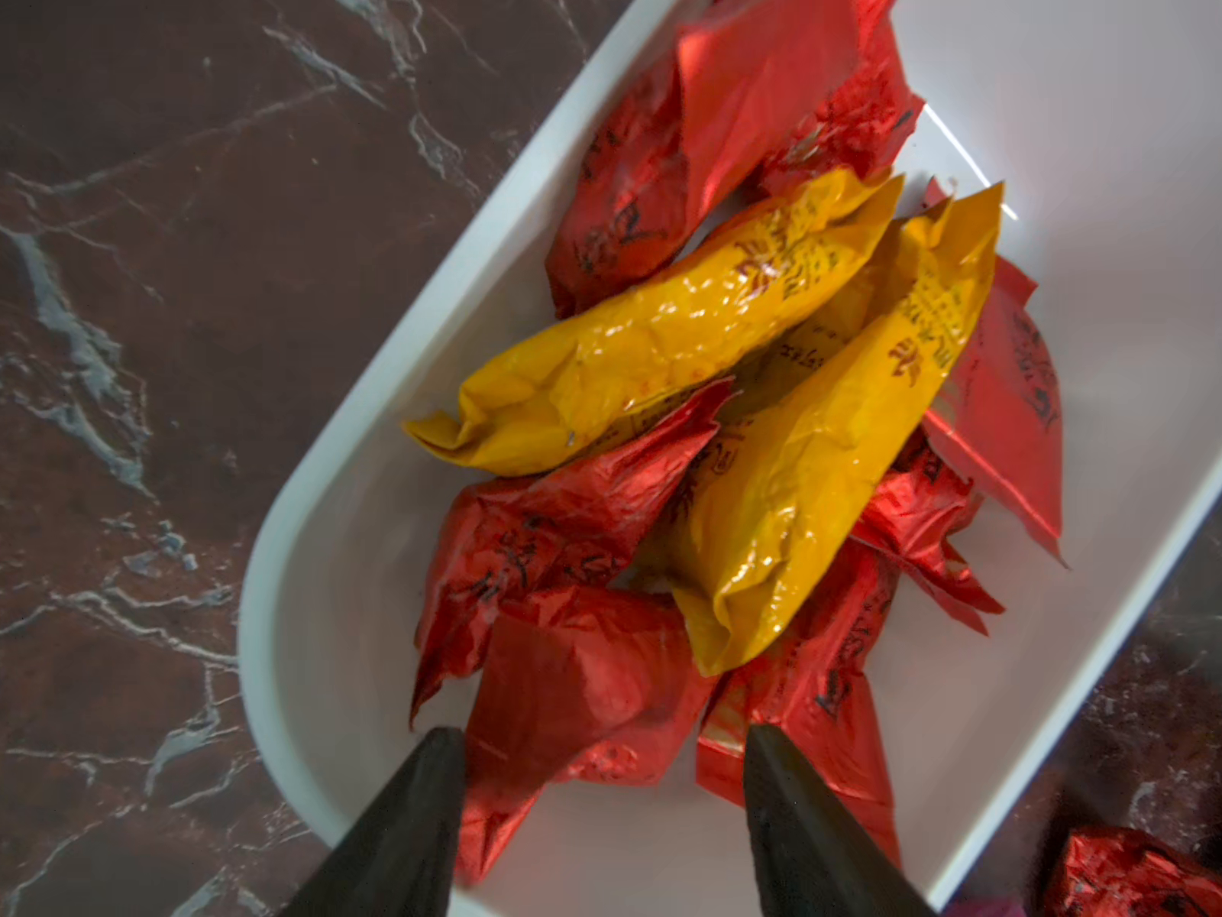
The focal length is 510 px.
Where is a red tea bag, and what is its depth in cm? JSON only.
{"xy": [555, 529], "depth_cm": 10.9}
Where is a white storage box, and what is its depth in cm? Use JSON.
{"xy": [1141, 116], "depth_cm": 13.5}
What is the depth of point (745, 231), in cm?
9.6
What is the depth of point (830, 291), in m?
0.106
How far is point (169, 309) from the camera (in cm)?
13.8
